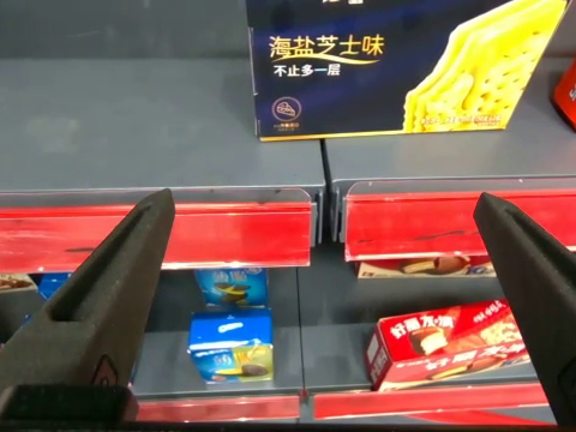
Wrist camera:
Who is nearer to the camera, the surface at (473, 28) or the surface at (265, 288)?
the surface at (473, 28)
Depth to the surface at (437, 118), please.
23.4 cm
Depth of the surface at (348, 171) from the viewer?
22.0 cm
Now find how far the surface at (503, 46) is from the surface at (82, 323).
22.8 cm
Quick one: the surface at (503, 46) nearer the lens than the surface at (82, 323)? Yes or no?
no
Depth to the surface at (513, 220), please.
10.7 cm
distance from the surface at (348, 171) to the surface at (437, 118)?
6.8 cm
